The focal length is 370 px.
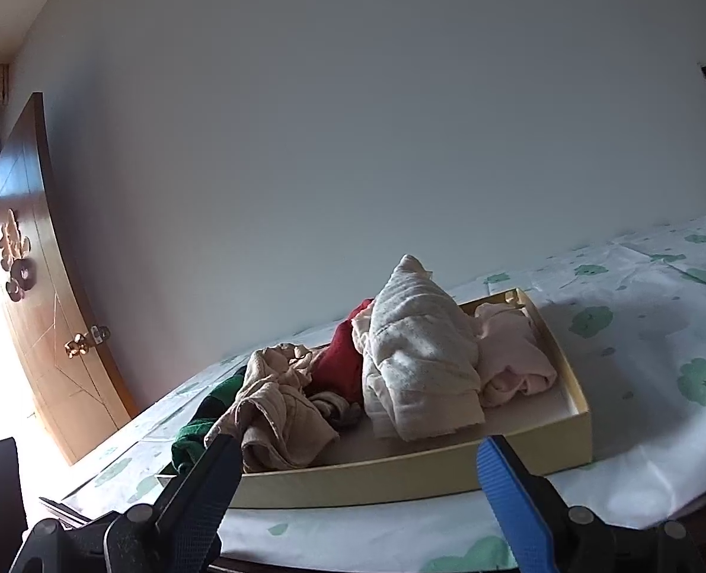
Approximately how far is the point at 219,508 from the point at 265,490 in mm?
139

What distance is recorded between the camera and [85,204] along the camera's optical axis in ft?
2.966

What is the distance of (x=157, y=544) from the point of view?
5.5cm

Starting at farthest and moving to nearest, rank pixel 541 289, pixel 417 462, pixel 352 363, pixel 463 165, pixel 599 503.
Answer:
1. pixel 463 165
2. pixel 541 289
3. pixel 352 363
4. pixel 417 462
5. pixel 599 503

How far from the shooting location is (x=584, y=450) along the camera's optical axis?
134 millimetres

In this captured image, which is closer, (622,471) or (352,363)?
(622,471)

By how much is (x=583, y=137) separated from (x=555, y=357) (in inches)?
20.01

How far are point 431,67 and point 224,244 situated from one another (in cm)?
55.9

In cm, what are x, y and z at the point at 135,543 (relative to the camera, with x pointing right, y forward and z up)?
(-4.5, 5.0, -5.0)

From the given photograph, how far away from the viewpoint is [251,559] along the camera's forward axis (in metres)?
0.153

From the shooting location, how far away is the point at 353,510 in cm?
17.3

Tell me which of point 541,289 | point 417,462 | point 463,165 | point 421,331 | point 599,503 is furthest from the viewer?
point 463,165

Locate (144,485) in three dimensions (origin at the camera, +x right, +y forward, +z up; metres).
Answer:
(-0.200, 0.264, -0.179)

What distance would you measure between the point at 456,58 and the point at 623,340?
21.94 inches

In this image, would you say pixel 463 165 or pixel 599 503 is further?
pixel 463 165

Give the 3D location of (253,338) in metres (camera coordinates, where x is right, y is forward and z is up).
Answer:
(-0.227, 0.803, -0.114)

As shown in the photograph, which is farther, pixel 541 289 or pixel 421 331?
pixel 541 289

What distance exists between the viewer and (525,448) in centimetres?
14.4

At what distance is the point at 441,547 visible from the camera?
0.408ft

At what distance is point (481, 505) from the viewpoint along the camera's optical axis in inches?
5.52

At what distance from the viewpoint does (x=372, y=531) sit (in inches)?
5.98

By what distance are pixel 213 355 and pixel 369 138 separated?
61.8 centimetres

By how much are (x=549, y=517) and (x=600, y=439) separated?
12.0cm
